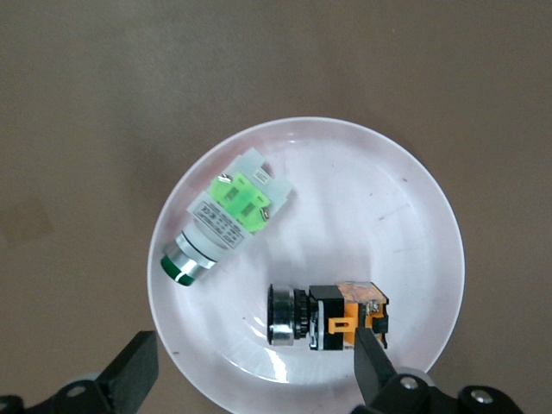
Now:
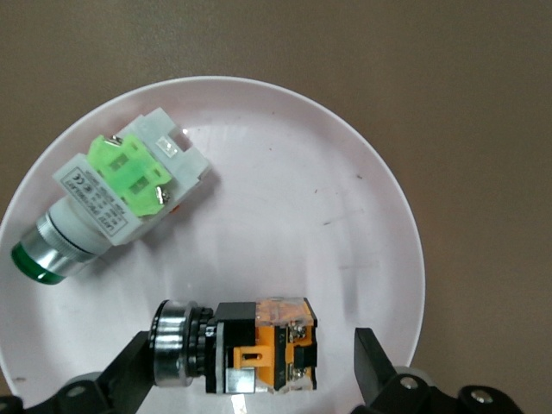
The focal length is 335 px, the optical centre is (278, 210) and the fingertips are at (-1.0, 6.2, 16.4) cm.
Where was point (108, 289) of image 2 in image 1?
[221, 284]
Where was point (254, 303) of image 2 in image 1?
[334, 286]
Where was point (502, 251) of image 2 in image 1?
[524, 225]
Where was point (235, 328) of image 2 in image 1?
[330, 305]
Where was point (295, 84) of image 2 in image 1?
[347, 111]
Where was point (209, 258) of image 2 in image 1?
[294, 253]
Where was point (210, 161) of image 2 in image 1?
[291, 182]
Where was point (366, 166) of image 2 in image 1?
[409, 171]
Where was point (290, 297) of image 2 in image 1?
[359, 282]
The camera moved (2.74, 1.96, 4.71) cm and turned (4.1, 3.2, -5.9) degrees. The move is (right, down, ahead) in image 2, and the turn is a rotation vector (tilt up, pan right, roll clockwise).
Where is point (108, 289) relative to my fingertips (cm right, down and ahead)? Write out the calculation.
Same point in image 1: (221, 284)
Lens distortion: small
With the camera's turn undone = (221, 284) rotated by (-4.1, -3.2, 5.9) degrees = (192, 303)
Shift in x = 192 − 108 = 84 px
Pixels from centre = 192 − 278 = -86 px
Depth = (focal length × move right − pixels from centre × move ahead) / shift = (335 × 2.74 − (-86) × 4.71) / 84 = (917.9 − (-405.06)) / 84 = 1322.96 / 84 = 15.7 cm
Right of the camera = (x − centre x) × depth / focal length = (108 − 278) × 15.7 / 335 = -8.0 cm
Down from the camera = (y − centre y) × depth / focal length = (289 − 210) × 15.7 / 335 = 3.7 cm
From the fingertips = (right, down, depth) − fingertips = (-8.0, 3.7, 15.7) − (-1.0, 6.2, 16.4) = (-7.0, -2.5, -0.7) cm
If I closed now, would that point be between the fingertips? no
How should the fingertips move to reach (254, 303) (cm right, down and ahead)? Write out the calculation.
Same point in image 1: (334, 286)
Lens distortion: small
With the camera's turn undone = (334, 286) rotated by (-4.1, -3.2, 5.9) degrees = (306, 315)
Shift in x = 306 − 254 = 52 px
Pixels from centre = 306 − 278 = 28 px
Depth = (focal length × move right − pixels from centre × move ahead) / shift = (335 × 2.74 − 28 × 4.71) / 52 = (917.9 − 131.88) / 52 = 786.02 / 52 = 15.1 cm
Right of the camera = (x − centre x) × depth / focal length = (254 − 278) × 15.1 / 335 = -1.1 cm
Down from the camera = (y − centre y) × depth / focal length = (303 − 210) × 15.1 / 335 = 4.2 cm
From the fingertips = (right, down, depth) − fingertips = (-1.1, 4.2, 15.1) − (-1.0, 6.2, 16.4) = (-0.1, -2.0, -1.3) cm
If I closed now, would that point be between the fingertips? no
